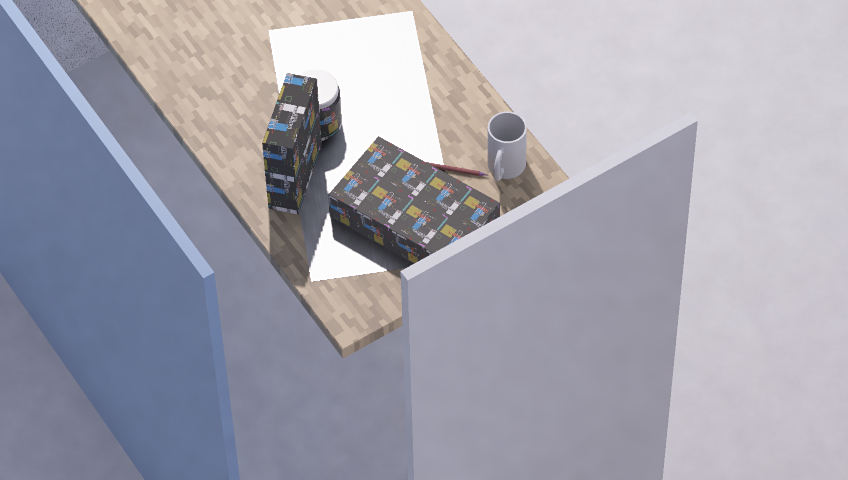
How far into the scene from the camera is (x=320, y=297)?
213.05 inches

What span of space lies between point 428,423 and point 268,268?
1.228 metres

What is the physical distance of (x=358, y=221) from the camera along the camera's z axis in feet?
17.894

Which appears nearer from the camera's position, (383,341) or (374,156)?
(374,156)

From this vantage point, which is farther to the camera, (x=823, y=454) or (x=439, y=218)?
(x=823, y=454)

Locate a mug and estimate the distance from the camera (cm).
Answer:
[506,145], 546.4 cm

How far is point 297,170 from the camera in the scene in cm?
542.1

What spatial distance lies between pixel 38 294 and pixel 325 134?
83.9 centimetres

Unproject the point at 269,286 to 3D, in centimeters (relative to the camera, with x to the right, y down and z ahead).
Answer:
(-31.0, 9.3, 632.3)

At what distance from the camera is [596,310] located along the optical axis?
17.198ft

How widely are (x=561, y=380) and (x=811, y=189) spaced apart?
1.266 meters

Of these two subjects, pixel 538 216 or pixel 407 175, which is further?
pixel 407 175

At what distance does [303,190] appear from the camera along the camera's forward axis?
551.0 cm

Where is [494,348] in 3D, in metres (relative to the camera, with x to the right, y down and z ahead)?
(0.115, 0.177, 5.130)

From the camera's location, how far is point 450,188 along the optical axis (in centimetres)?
545.2

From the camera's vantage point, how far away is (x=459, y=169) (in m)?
5.548

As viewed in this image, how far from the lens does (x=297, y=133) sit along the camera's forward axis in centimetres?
536.5

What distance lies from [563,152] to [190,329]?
5.059 ft
